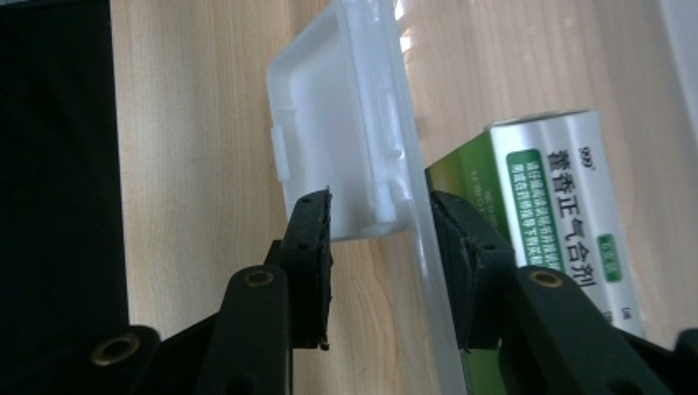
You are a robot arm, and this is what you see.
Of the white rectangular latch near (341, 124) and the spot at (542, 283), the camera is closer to the spot at (542, 283).
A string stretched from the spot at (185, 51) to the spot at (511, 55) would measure 0.172 meters.
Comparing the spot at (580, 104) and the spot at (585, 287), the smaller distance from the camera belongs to the spot at (585, 287).
